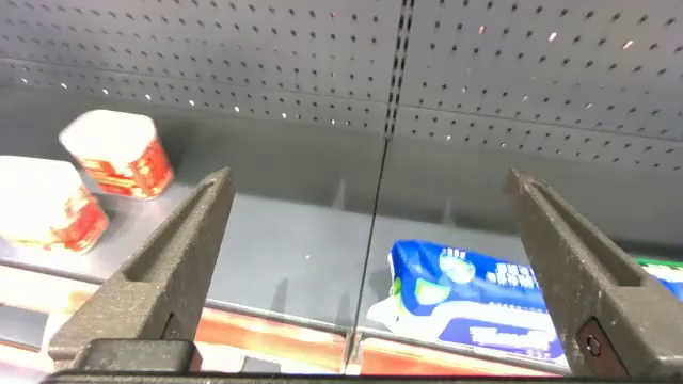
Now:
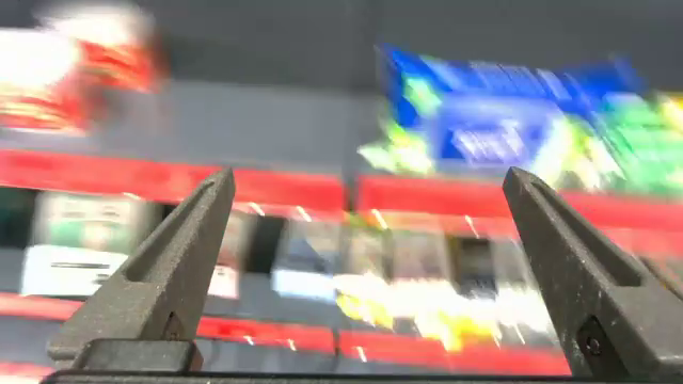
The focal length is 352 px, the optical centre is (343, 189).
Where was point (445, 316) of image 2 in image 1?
out of view
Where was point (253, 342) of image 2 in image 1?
out of view
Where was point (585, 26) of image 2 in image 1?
[637, 149]
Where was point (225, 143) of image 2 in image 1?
[228, 289]
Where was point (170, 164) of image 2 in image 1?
hidden
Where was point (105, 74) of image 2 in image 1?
[122, 189]
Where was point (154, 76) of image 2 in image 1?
[171, 186]
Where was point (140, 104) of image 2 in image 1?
[152, 224]
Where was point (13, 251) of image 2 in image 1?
hidden
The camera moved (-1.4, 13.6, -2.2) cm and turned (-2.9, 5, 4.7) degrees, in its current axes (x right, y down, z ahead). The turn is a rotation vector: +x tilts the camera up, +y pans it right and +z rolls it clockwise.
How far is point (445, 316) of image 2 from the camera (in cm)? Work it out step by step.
Same point in image 1: out of view, so can't triangulate
Depth by eye ≈ 66.2 cm
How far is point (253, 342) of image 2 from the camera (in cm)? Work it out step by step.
Same point in image 1: out of view, so can't triangulate
Depth by eye ≈ 65.2 cm
